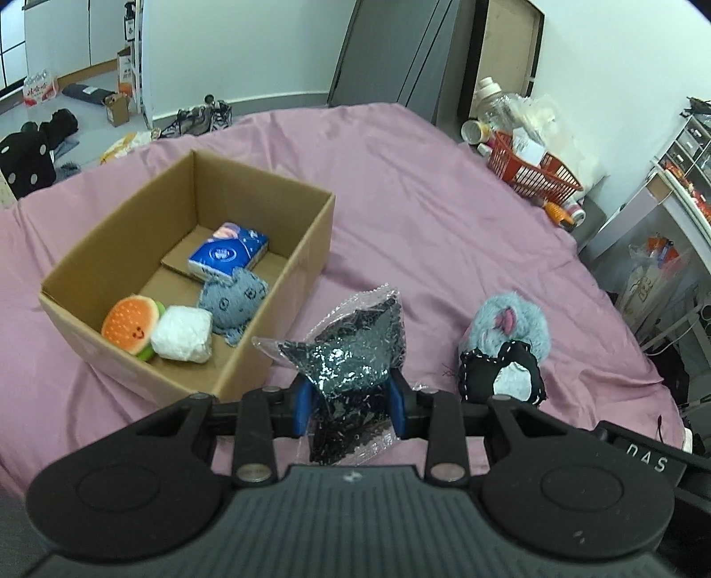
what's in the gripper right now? A clear plastic bag with dark contents
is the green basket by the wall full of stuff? The basket is red, and it's full of items
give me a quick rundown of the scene A two-jaw gripper is working over a surface covered in pink cloth, with an open cardboard box on the left and a couple of soft toys on the right. The box has a few small items in it. Around the edges there's room clutter, including a basket of odds and ends, shoes on the floor and a desk.
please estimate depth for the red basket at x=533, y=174 52.1 cm
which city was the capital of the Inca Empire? Cusco was the capital of the Inca Empire.
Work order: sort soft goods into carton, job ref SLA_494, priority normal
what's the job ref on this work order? SLA_494
